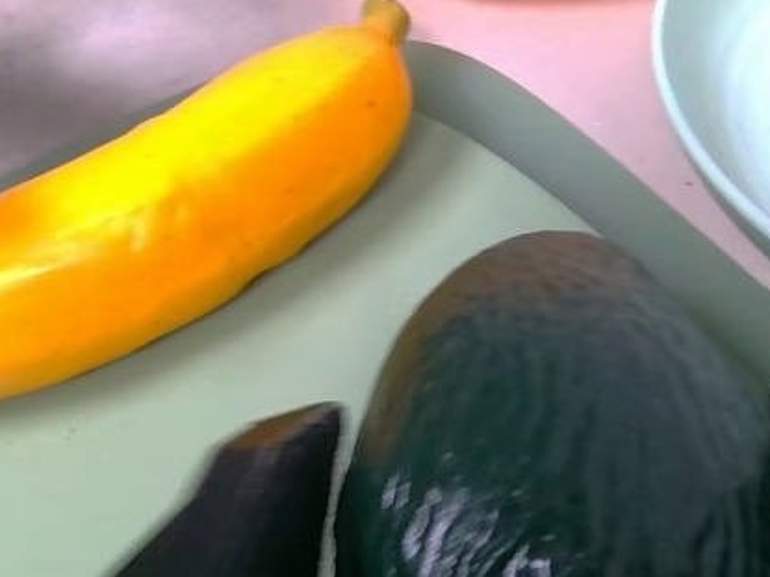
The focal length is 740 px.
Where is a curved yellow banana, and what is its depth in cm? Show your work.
Position in the image: (41, 281)
Opposite edges: (120, 138), (205, 312)
Apparent size = sqrt((205 - 120)^2 + (312 - 138)^2) = 194 px
Actual size: about 3.8 cm
Depth = focal length * actual size / apparent size = 740 * 3.8 / 194 = 14.5 cm
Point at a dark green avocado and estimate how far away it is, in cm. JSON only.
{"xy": [568, 550], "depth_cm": 6.7}
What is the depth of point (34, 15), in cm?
26.7
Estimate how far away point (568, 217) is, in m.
0.162
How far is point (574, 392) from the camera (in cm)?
7.9
